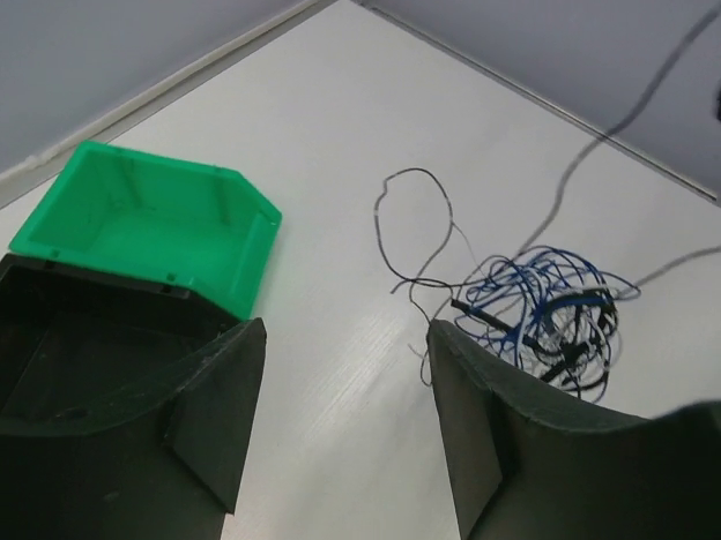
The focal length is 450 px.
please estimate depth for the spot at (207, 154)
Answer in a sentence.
Seen from the camera, the spot at (207, 154) lies at a depth of 508 millimetres.
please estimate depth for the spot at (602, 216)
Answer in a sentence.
Seen from the camera, the spot at (602, 216) lies at a depth of 537 millimetres.
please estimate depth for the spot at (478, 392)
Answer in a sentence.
Seen from the camera, the spot at (478, 392) lies at a depth of 84 millimetres.
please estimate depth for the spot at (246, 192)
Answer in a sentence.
Seen from the camera, the spot at (246, 192) lies at a depth of 412 millimetres.
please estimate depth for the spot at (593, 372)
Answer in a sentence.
Seen from the camera, the spot at (593, 372) lies at a depth of 430 millimetres.
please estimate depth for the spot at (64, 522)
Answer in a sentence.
Seen from the camera, the spot at (64, 522) lies at a depth of 54 millimetres.
